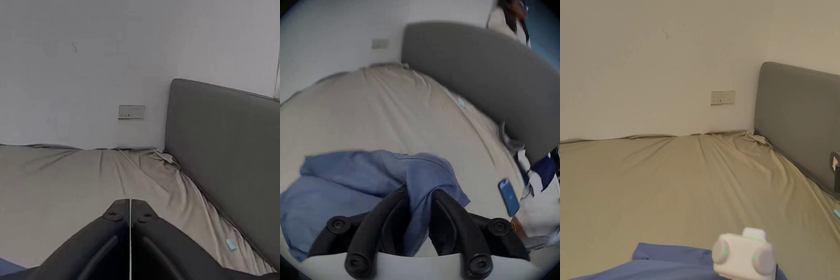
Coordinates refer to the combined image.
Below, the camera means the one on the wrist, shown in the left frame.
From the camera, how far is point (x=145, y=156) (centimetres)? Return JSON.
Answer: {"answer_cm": 138.7}
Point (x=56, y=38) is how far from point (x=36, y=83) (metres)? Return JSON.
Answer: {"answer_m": 0.297}
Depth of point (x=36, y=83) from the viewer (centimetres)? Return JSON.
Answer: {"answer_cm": 118.5}
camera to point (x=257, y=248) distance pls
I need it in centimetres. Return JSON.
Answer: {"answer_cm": 62.0}
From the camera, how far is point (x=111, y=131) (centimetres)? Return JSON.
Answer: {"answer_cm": 142.1}
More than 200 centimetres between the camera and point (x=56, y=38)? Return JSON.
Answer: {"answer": false}
